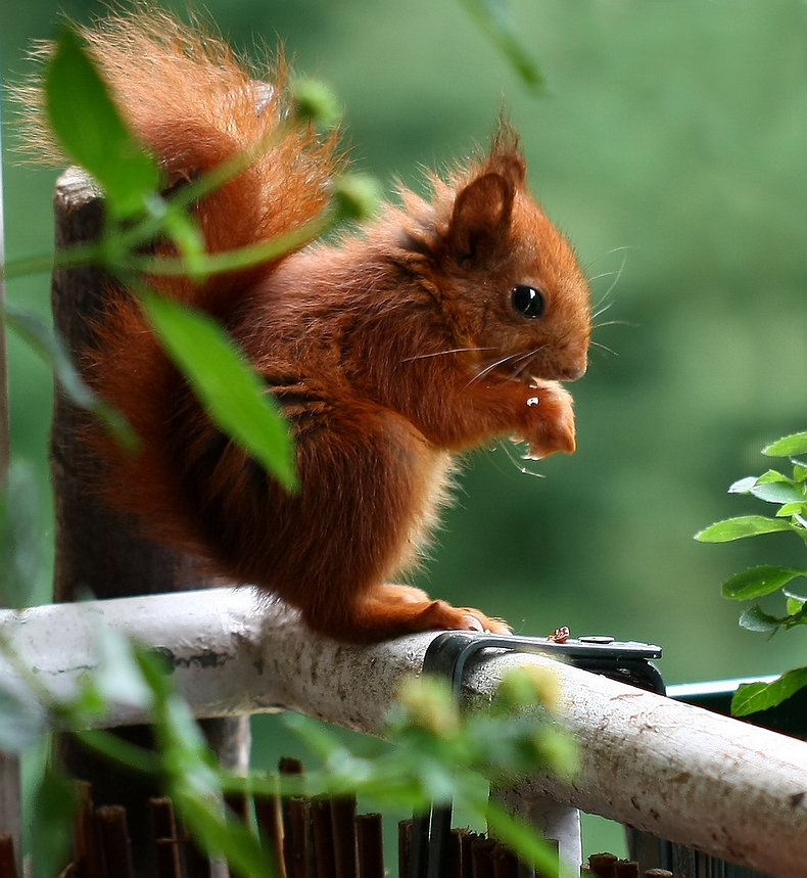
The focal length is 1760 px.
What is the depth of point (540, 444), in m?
0.552
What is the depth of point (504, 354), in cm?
54.5
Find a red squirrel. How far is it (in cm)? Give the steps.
Position in the image: (333, 344)
Edge pixels: (205, 33), (430, 626)
Apparent size = sqrt((430 - 205)^2 + (626 - 33)^2) = 634 px
Physical size: about 18.5 cm
Distance = focal length * physical size / apparent size = 1760 * 18.5 / 634 = 51.4 cm
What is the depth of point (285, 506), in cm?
49.1
